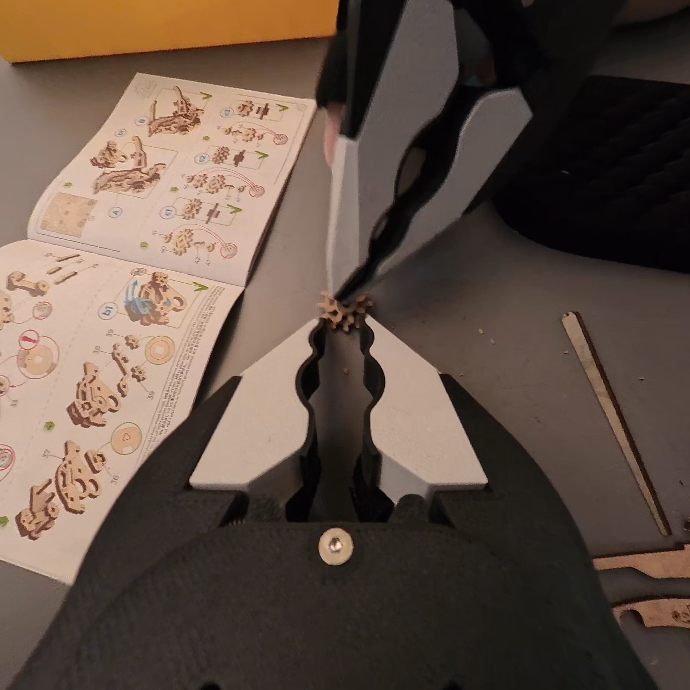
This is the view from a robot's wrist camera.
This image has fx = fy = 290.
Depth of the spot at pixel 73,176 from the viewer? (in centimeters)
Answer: approximately 18.7 cm
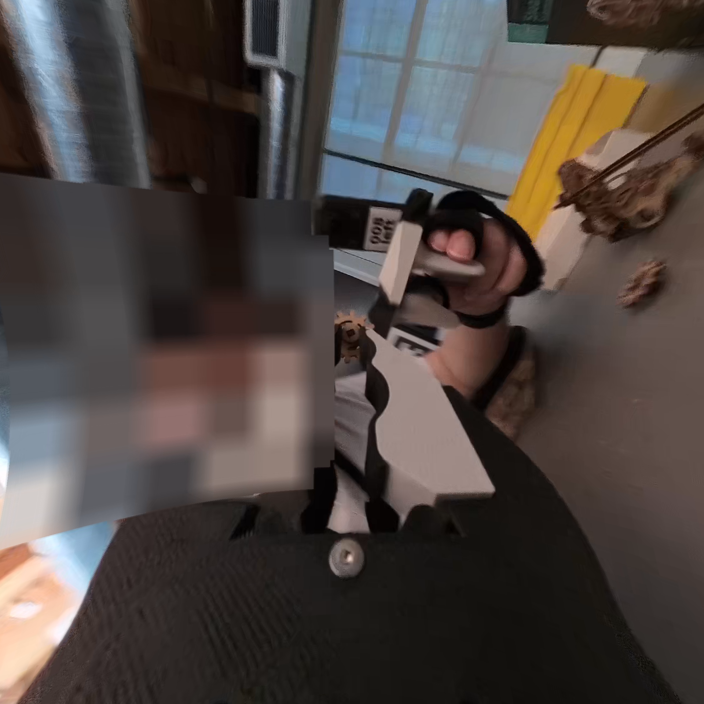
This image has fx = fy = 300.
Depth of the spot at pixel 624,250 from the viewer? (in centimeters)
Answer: approximately 23.3 cm
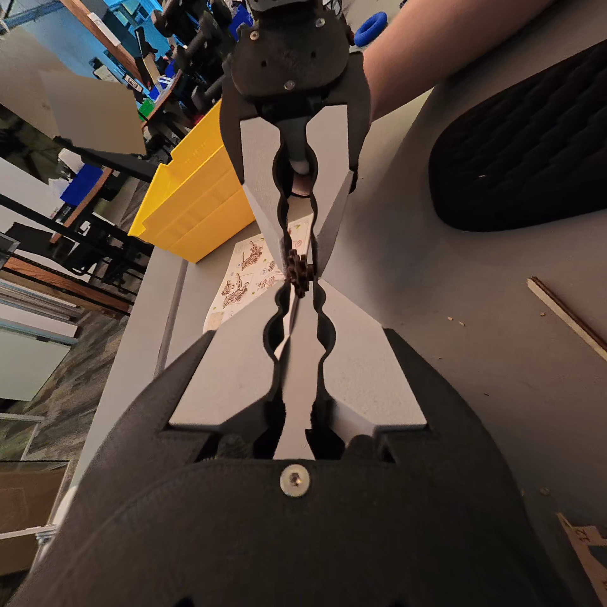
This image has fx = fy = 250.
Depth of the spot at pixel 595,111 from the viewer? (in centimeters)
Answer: approximately 15.3 cm
